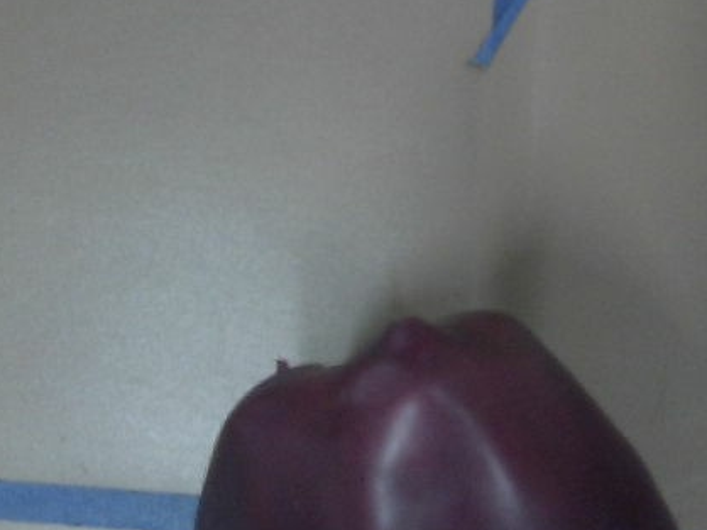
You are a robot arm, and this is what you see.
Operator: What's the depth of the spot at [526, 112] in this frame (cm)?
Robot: 15.9 centimeters
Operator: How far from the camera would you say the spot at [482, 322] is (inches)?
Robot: 6.2 inches
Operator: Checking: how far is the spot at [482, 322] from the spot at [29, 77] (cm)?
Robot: 11.0 centimeters
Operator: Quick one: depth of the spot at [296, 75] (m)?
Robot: 0.165 meters
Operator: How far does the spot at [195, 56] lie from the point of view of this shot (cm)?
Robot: 16.8 centimeters
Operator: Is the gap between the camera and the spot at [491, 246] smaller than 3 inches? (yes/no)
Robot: no
